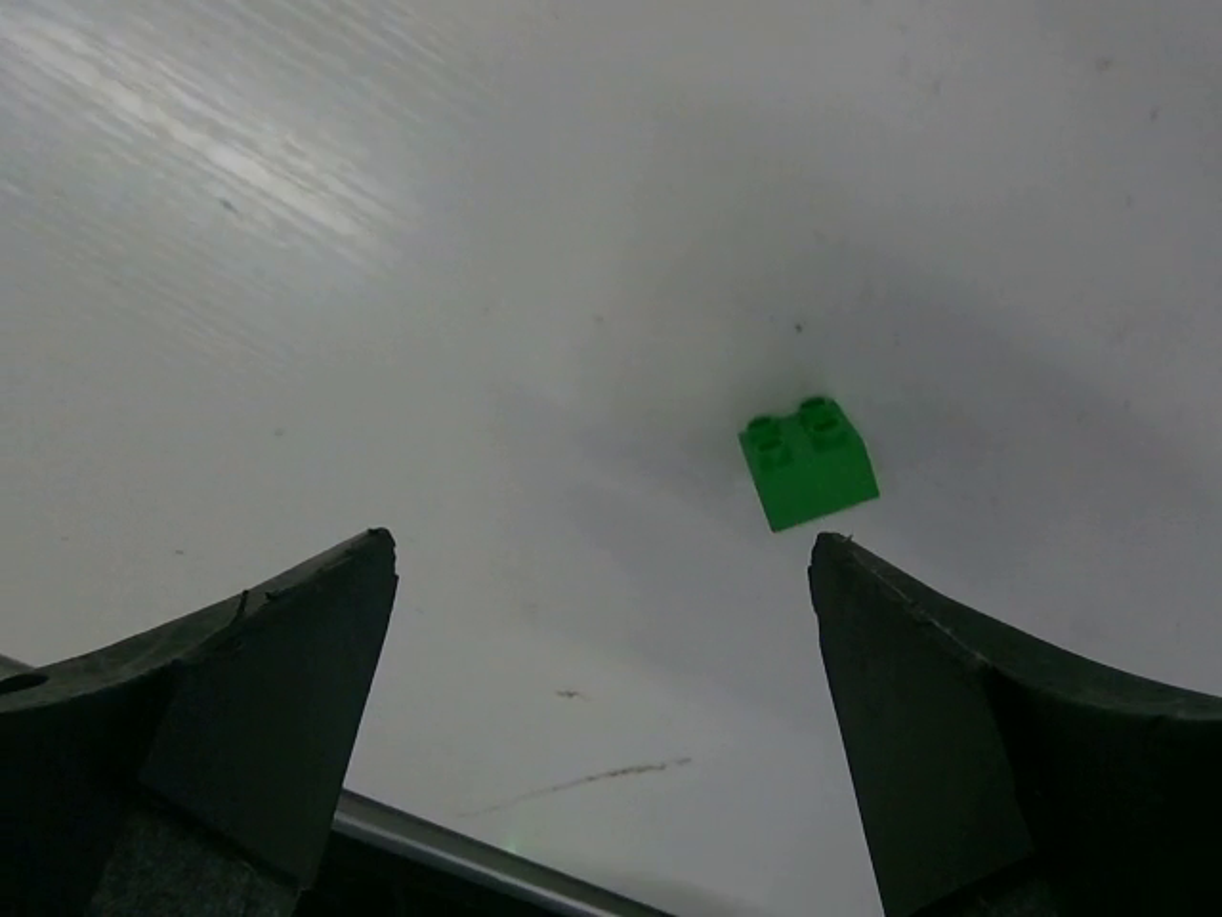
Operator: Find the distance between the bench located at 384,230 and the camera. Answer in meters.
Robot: 0.206 meters.
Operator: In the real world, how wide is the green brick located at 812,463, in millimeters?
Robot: 31 millimeters.
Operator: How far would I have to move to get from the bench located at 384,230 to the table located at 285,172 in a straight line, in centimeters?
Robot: 2.9 centimeters.
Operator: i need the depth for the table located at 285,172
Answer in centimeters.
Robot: 20.0 centimeters.
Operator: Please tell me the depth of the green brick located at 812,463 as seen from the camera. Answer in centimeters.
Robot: 20.3 centimeters.
